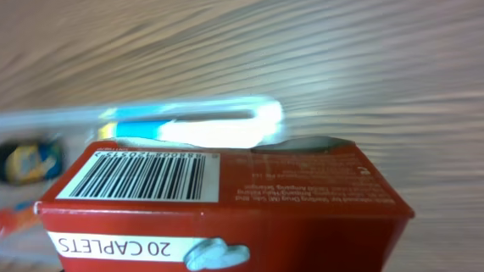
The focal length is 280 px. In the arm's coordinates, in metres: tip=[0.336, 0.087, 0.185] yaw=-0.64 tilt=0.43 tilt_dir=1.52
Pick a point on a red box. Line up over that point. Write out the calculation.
Red box: at (190, 224)
Spot straight below the gripper: (264, 169)
Gap right in the picture ≈ 0.006 m (as if seen from straight overhead; perspective puts the point's pixel left of the landing spot)
Gap up in the picture ≈ 0.023 m (as if seen from straight overhead; perspective puts the point's pixel below the landing spot)
Picture right, in the arm's axes = (cos(yaw), sin(yaw)) = (cos(-0.64), sin(-0.64)) = (0.802, -0.597)
Picture up, in the arm's axes = (-sin(yaw), cos(yaw)) = (0.597, 0.802)
Move = gap right × picture right + gap up × picture up = 0.006 × (0.802, -0.597) + 0.023 × (0.597, 0.802) = (0.019, 0.015) m
Target = tip + move = (0.336, 0.087) + (0.019, 0.015) = (0.355, 0.102) m
Distance to move = √(0.019² + 0.015²) = 0.024 m
Lined up before moving (within 0.02 m)? 0.024 ≥ 0.02, so no
